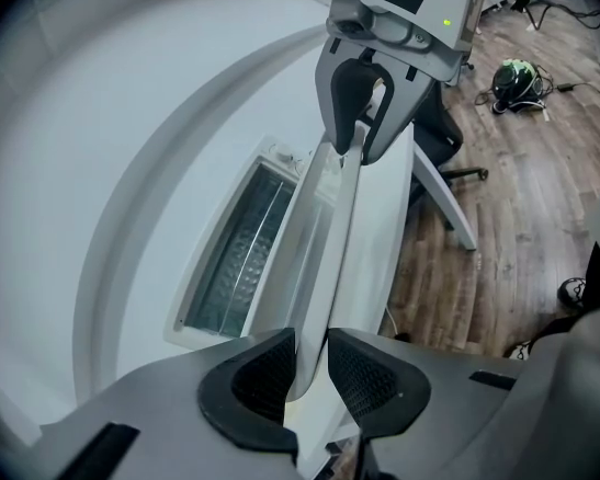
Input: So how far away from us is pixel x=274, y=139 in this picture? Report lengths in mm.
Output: 328
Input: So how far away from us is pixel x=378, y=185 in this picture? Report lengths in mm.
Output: 347
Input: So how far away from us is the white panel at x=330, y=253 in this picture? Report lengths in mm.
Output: 129
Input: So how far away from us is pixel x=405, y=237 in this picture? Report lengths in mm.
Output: 1043
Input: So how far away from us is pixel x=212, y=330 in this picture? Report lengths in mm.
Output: 222
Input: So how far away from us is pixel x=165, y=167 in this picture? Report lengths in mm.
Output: 618
